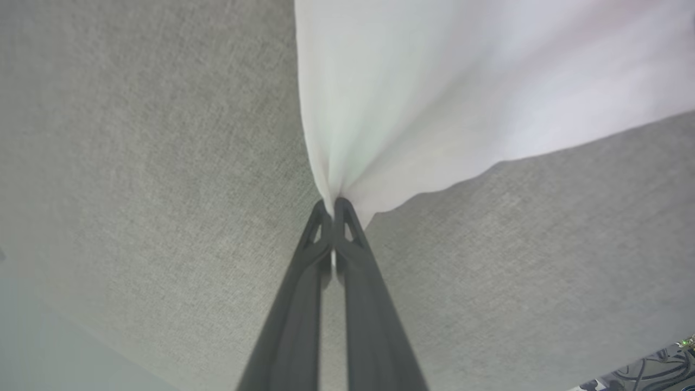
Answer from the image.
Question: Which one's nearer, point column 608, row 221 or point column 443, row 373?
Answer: point column 608, row 221

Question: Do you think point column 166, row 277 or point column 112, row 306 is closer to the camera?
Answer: point column 166, row 277

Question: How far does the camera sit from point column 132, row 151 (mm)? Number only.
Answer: 136

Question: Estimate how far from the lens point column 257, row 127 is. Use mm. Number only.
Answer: 115

